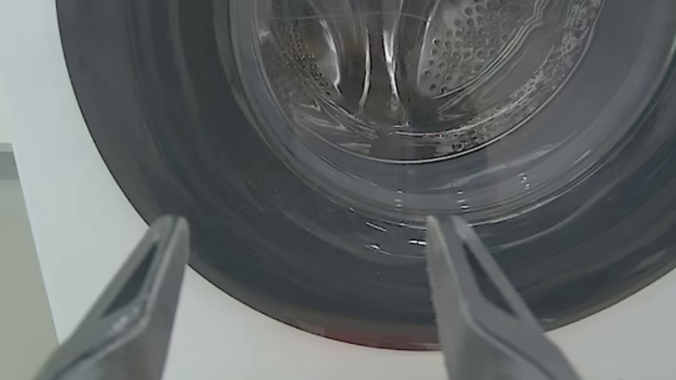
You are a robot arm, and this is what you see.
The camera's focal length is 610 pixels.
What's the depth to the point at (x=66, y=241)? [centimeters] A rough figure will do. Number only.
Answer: 44
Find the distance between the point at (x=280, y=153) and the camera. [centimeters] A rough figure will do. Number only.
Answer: 44
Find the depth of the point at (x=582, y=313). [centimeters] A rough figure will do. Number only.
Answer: 49
